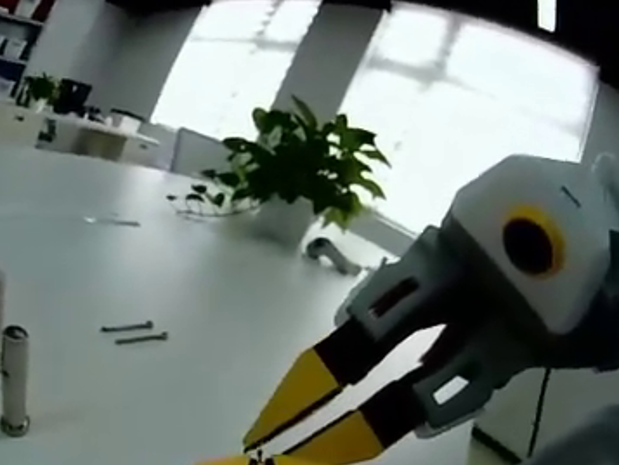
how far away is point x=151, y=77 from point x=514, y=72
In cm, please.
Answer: Roughly 429 cm.
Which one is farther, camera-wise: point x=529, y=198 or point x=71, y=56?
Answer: Point x=71, y=56.
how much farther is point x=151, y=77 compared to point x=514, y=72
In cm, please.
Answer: Roughly 210 cm.
